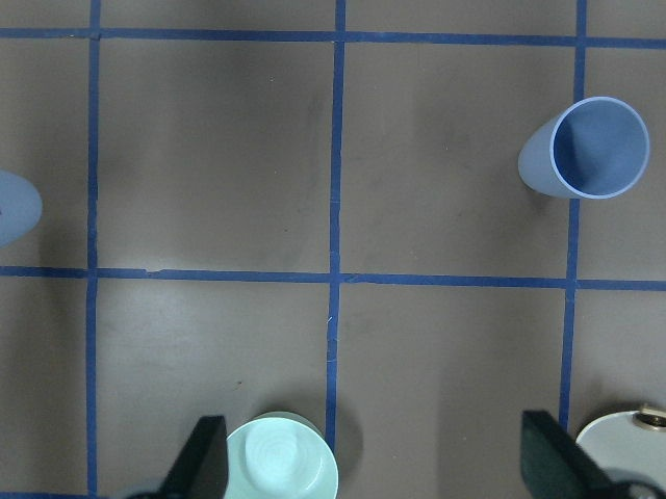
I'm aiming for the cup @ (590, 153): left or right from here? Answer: The cup @ (590, 153)? right.
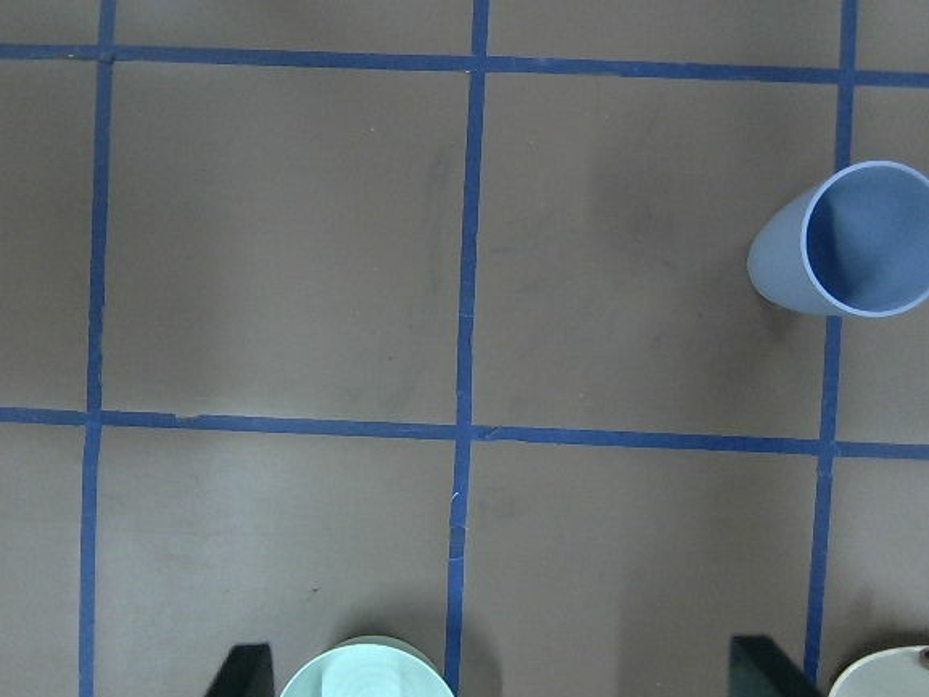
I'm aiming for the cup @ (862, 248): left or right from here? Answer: The cup @ (862, 248)? right.
